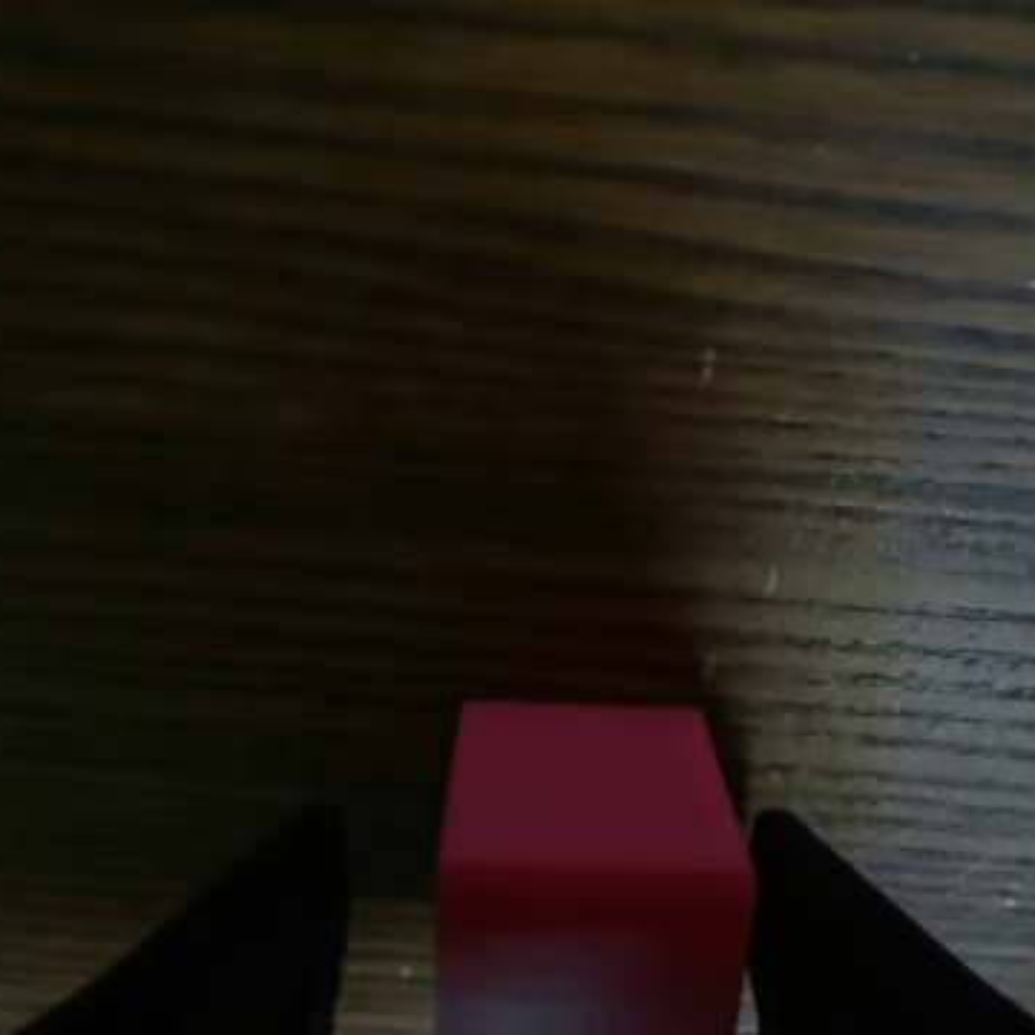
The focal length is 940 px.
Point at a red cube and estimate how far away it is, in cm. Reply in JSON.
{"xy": [596, 872], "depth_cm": 7.6}
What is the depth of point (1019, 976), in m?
0.108
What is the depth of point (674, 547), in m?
0.094
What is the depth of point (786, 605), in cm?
9.6
